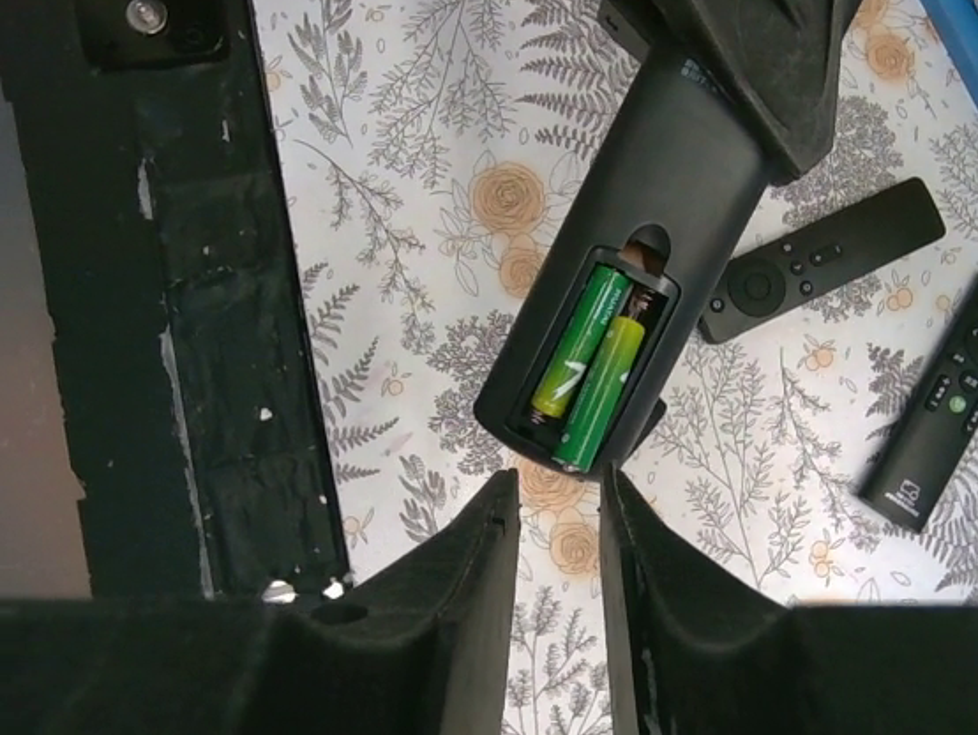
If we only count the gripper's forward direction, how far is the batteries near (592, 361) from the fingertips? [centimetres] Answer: 5 centimeters
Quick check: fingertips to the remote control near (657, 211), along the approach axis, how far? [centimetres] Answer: 7 centimeters
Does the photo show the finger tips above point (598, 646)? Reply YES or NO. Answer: YES
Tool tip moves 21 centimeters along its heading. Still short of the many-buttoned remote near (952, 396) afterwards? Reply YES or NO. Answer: NO
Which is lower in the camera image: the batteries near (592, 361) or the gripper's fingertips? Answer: the gripper's fingertips
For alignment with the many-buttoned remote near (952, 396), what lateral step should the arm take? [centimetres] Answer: 21 centimeters right
